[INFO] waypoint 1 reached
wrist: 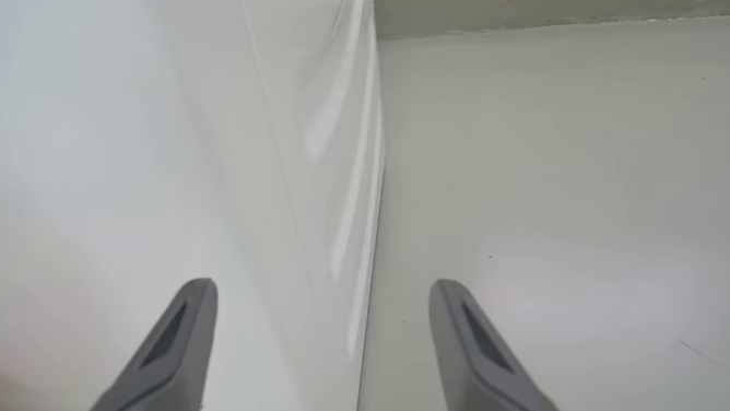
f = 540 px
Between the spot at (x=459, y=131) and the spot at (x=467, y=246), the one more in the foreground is the spot at (x=467, y=246).
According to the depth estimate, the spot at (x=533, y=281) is fifty-nine centimetres from the camera.
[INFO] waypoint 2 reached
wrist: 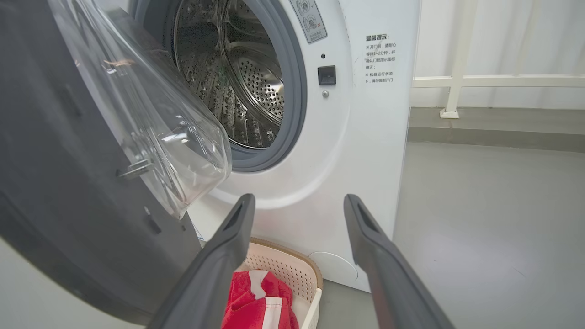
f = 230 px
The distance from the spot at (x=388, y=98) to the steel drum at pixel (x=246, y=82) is sixty-five centimetres.
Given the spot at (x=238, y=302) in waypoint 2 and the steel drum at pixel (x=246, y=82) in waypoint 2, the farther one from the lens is the steel drum at pixel (x=246, y=82) in waypoint 2.
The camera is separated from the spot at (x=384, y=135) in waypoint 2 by twenty-nine centimetres.
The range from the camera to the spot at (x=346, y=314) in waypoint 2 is fifty-one centimetres.
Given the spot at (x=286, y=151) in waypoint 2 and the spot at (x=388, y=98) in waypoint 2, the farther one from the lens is the spot at (x=286, y=151) in waypoint 2.
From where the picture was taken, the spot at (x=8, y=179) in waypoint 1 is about nineteen centimetres away.
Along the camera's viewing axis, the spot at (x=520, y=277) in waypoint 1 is fifty-nine centimetres out.
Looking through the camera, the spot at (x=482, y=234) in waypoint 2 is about sixty-two centimetres away.
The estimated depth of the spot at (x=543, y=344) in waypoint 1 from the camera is fifty-three centimetres.
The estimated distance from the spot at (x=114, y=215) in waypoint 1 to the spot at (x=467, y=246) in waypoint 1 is forty-nine centimetres.
